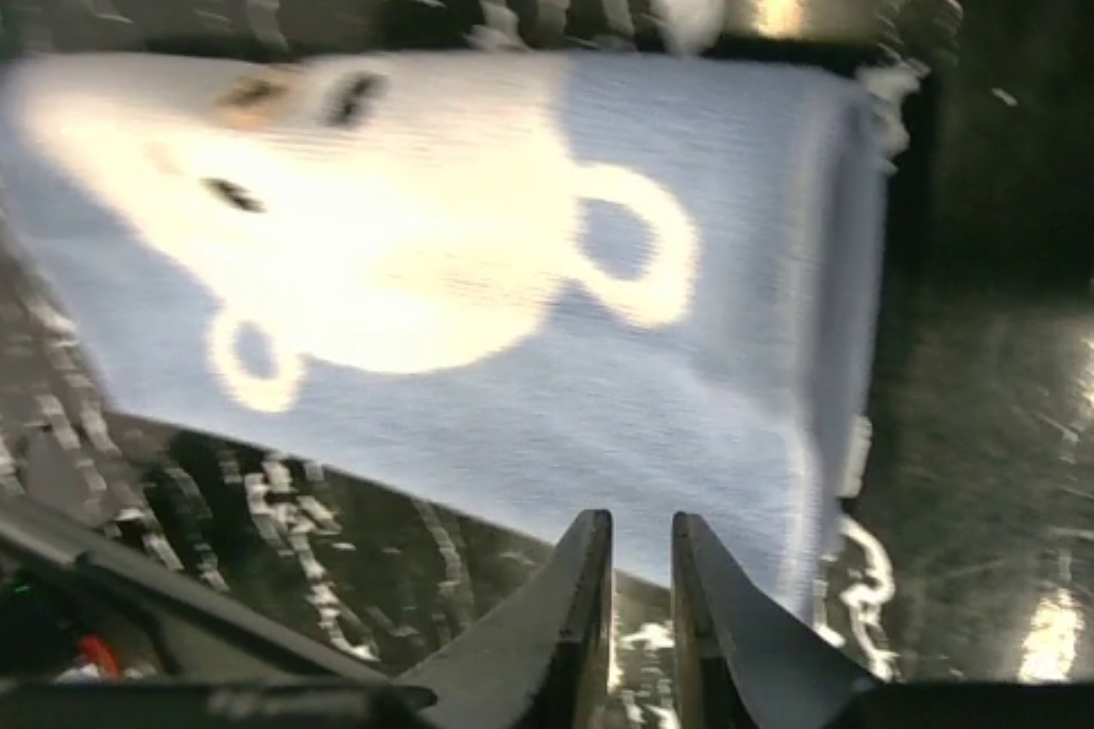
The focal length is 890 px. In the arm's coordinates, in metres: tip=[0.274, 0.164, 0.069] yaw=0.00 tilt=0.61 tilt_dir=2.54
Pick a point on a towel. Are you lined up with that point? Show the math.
Towel: at (522, 290)
Spot straight below the gripper: (744, 416)
Error right in the image ≈ -0.056 m
Error up in the image ≈ 0.015 m
Image right, in the arm's axes = (cos(yaw), sin(yaw)) = (cos(0.00), sin(0.00)) = (1.000, 0.000)
Image up, in the arm's axes = (-sin(yaw), cos(yaw)) = (0.000, 1.000)
Move = error right × image right + error up × image up = -0.056 × (1.000, 0.000) + 0.015 × (0.000, 1.000) = (-0.056, 0.015) m
Target = tip + move = (0.274, 0.164) + (-0.056, 0.015) = (0.218, 0.179) m
Distance to move = √((-0.056)² + 0.015²) = 0.058 m
Lined up (within 0.02 m)? 0.058 ≥ 0.02, so no
